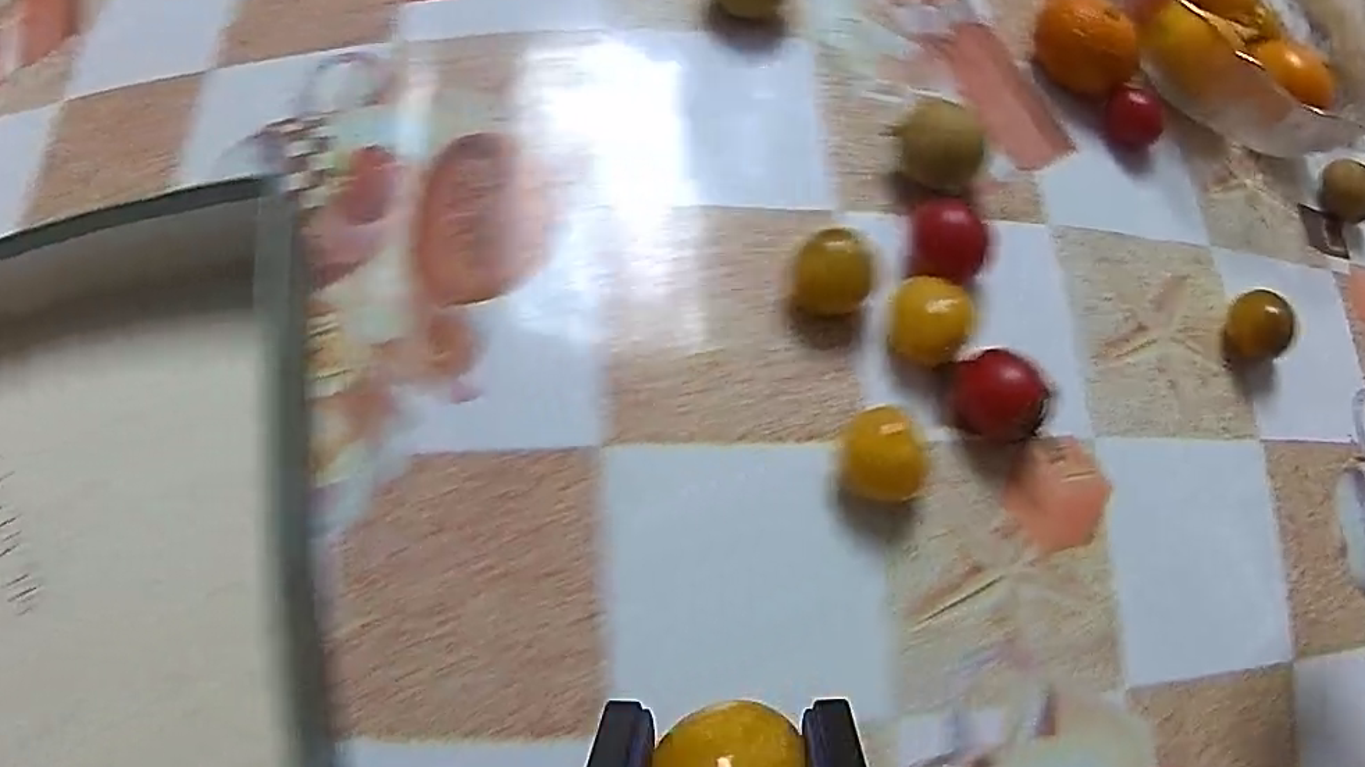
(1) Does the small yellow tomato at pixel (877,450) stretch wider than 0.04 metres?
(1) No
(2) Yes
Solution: (1) No
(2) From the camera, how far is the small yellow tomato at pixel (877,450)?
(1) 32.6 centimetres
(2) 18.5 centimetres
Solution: (2) 18.5 centimetres
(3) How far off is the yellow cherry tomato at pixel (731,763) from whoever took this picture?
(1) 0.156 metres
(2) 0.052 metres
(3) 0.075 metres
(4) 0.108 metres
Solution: (4) 0.108 metres
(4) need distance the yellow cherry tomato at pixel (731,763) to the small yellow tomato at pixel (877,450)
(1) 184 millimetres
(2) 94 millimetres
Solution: (2) 94 millimetres
